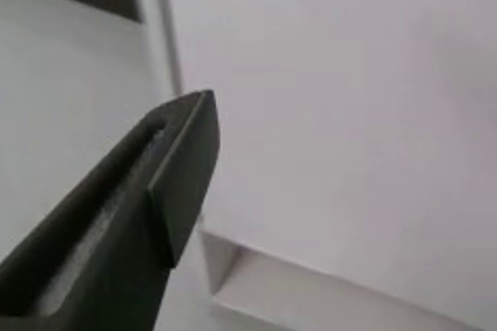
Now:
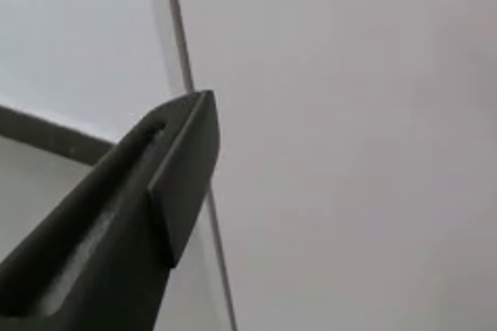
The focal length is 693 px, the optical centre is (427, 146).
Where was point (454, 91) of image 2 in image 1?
out of view
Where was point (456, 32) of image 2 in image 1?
out of view
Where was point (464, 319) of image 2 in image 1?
out of view
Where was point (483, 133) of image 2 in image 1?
out of view
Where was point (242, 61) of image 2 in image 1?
out of view
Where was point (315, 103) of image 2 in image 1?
out of view
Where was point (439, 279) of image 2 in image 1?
out of view
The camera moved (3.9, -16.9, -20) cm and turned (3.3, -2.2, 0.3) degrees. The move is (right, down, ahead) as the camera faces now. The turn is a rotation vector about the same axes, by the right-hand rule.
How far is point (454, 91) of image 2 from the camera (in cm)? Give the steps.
In image 1: out of view, so can't triangulate
Depth by eye ≈ 31.1 cm
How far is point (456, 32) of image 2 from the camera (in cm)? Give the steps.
In image 1: out of view, so can't triangulate
Depth by eye ≈ 28.8 cm
